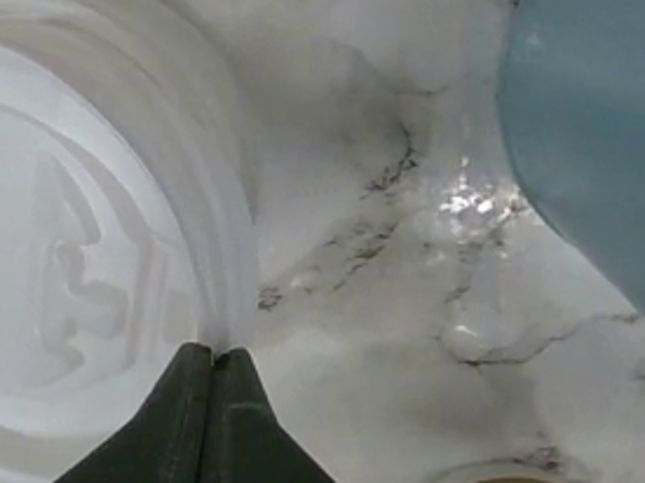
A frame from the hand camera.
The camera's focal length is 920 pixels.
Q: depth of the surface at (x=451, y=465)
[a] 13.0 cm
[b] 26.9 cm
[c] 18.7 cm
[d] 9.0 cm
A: b
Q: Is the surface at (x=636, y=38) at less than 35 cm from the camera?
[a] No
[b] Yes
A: b
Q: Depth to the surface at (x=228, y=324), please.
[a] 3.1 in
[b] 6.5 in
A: b
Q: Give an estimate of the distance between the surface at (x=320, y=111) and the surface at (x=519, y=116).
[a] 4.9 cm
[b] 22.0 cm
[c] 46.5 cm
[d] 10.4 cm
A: a
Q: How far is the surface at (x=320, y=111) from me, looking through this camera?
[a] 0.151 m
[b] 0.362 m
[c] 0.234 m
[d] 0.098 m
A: c
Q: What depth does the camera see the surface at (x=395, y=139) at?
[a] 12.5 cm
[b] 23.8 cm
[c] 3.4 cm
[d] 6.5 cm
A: b
